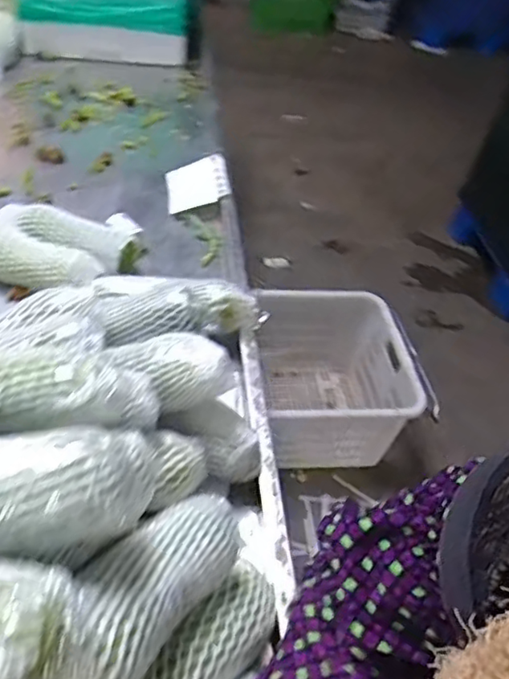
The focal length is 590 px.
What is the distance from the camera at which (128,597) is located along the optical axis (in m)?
0.40

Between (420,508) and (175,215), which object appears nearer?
(420,508)

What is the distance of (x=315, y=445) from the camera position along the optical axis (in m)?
1.51

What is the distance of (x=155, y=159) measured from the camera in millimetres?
1099

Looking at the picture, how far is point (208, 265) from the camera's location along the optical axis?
926mm

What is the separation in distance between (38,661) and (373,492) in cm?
131.7

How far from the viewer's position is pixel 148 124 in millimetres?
1215

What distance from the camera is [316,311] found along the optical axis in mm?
1596

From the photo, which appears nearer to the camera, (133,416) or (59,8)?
(133,416)

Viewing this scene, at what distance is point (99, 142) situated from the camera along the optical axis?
1133 mm

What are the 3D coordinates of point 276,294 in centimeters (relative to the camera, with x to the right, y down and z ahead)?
(5.8, -12.2, 157.1)

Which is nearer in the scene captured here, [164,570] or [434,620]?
[434,620]

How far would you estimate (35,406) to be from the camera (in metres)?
0.47

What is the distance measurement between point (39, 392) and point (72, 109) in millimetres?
979

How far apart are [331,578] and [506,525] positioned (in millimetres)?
133

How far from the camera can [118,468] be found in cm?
38.9

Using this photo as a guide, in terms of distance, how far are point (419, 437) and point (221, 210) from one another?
0.94m

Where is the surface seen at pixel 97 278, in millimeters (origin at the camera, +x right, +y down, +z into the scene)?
(-210, -82, 772)

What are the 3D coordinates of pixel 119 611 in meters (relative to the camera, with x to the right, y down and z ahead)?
(-0.088, 0.174, 0.389)

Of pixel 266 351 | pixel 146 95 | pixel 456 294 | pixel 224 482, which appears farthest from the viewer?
pixel 456 294

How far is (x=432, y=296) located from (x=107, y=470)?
1915 mm

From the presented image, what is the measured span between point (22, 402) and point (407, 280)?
190.9 centimetres

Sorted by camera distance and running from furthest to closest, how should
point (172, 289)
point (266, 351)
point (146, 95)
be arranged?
point (266, 351)
point (146, 95)
point (172, 289)
